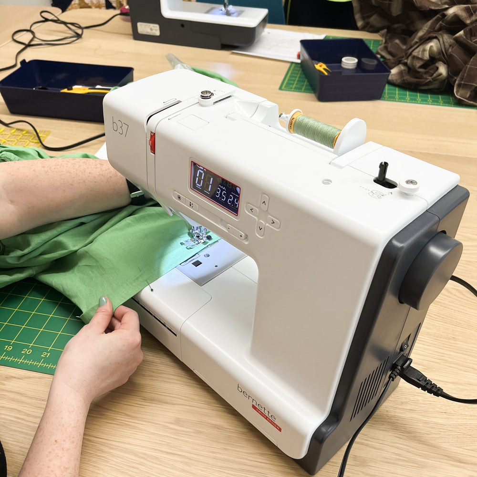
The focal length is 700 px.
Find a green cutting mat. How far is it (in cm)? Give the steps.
Pixel: (388, 94)
Opposite edges: (286, 74), (473, 107)
Span in the image = √((473 − 286)² + (107 − 74)²) = 190 px
Physical span ≈ 35.0 cm
Depth = focal length × physical span / span in the image = 700 × 35.0 / 190 = 128.9 cm
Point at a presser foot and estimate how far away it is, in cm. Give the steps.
Pixel: (197, 237)
Opposite edges: (181, 244), (208, 231)
Span in the image = √((208 − 181)² + (244 − 231)²) = 30 px
Physical span ≈ 3.8 cm
Depth = focal length × physical span / span in the image = 700 × 3.8 / 30 = 88.7 cm
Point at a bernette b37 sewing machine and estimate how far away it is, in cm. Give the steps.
Pixel: (284, 253)
Opposite edges: (164, 72), (378, 396)
Span in the image = √((378 − 164)² + (396 − 72)²) = 388 px
Physical span ≈ 40.0 cm
Depth = focal length × physical span / span in the image = 700 × 40.0 / 388 = 72.2 cm
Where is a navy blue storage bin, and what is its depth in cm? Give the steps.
Pixel: (341, 76)
Opposite edges: (300, 54), (385, 84)
Span in the image = √((385 − 300)² + (84 − 54)²) = 90 px
Physical span ≈ 16.0 cm
Depth = focal length × physical span / span in the image = 700 × 16.0 / 90 = 124.4 cm
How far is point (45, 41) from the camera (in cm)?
144.9
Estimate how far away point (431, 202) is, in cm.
66.7
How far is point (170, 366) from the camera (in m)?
0.830
